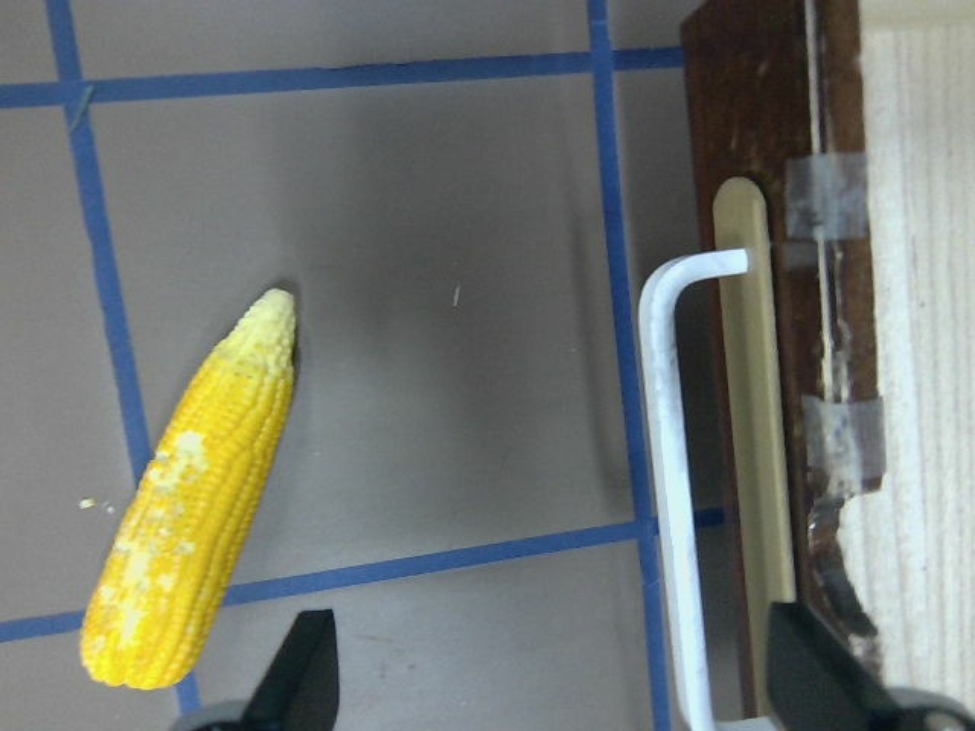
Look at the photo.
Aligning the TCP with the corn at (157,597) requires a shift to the left.
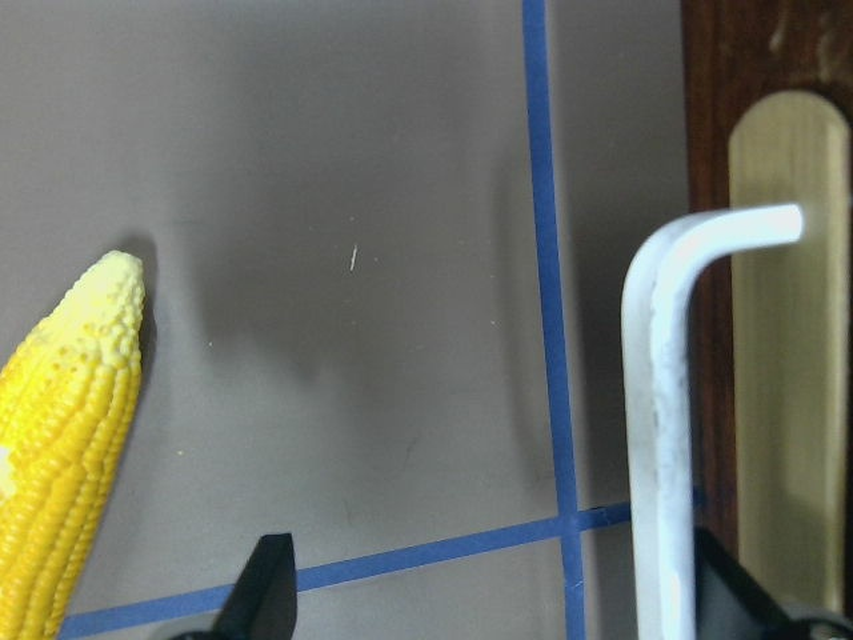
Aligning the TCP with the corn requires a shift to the left.
